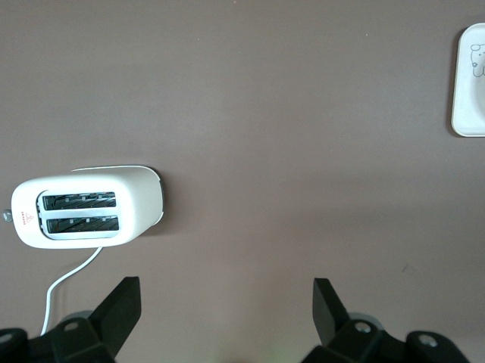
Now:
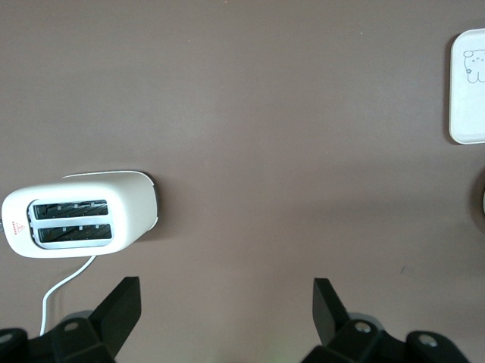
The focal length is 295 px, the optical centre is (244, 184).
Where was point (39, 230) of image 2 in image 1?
[48, 221]
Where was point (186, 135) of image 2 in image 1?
[193, 132]
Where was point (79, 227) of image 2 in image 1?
[87, 219]
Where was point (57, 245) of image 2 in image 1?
[64, 236]
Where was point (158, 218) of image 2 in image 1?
[163, 213]
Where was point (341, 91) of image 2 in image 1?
[346, 91]
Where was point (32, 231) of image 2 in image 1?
[40, 221]
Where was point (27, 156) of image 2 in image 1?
[36, 150]
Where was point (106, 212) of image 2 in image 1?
[114, 205]
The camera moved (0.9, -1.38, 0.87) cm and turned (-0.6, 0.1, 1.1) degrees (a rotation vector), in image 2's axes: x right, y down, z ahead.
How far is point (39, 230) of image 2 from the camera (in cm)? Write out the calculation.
Match in image 1: (48, 221)
Lens distortion: small
With the camera's turn undone = (48, 221) rotated by (0.6, -0.1, -1.1) degrees = (48, 222)
Shift in x = 48 - 39 = 9 px, too small to triangulate
Depth by eye ≈ 51.1 cm
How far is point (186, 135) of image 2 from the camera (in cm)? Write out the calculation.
Match in image 1: (193, 132)
Lens distortion: small
With the camera's turn undone = (193, 132) rotated by (0.6, -0.1, -1.1) degrees = (191, 130)
Shift in x = 191 - 186 = 5 px, too small to triangulate
Depth by eye ≈ 62.3 cm
